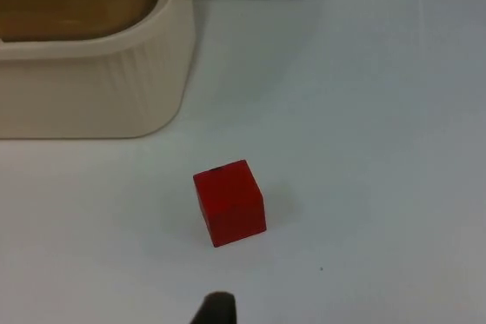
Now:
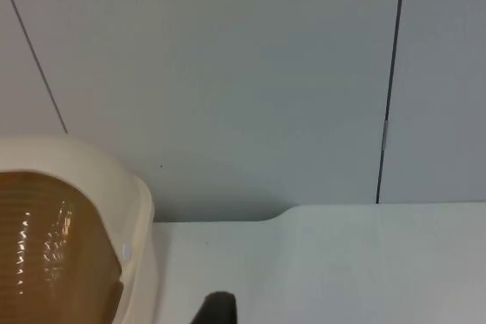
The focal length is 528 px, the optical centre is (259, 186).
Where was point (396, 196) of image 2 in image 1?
out of view
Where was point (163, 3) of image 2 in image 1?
out of view
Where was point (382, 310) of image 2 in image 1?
[415, 66]
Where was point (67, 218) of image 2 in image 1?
out of view
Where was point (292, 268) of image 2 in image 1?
[327, 35]
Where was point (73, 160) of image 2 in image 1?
out of view
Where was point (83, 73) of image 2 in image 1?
out of view
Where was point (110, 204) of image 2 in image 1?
out of view
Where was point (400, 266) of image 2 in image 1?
[437, 34]
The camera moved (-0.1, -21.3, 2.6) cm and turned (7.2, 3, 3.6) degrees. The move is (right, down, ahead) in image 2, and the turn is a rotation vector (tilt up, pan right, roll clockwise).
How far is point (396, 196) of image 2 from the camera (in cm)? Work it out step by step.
Match in image 1: out of view, so can't triangulate
Depth by eye ≈ 72.3 cm
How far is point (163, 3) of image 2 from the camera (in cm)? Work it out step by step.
Match in image 1: out of view, so can't triangulate
Depth by eye ≈ 53.5 cm
